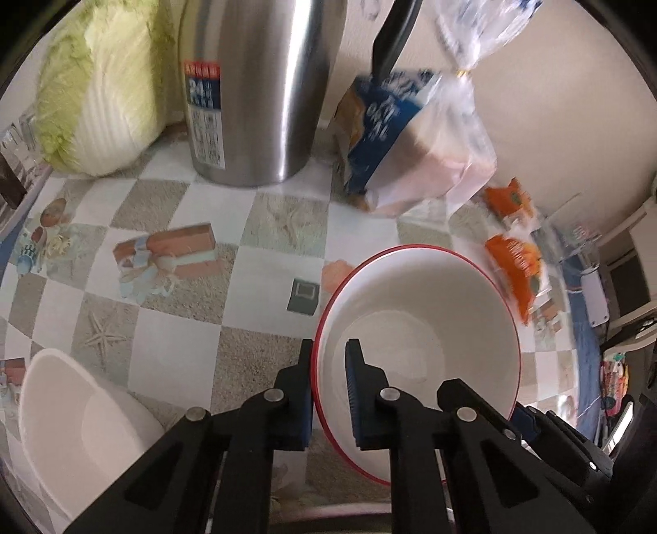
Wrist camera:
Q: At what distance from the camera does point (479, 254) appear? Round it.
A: 0.25 m
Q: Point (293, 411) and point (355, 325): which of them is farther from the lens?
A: point (355, 325)
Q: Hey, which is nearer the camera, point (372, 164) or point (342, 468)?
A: point (342, 468)
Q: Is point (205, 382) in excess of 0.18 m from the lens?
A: no
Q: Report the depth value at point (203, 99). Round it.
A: 0.12 m
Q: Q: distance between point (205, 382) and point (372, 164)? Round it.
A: 0.19 m
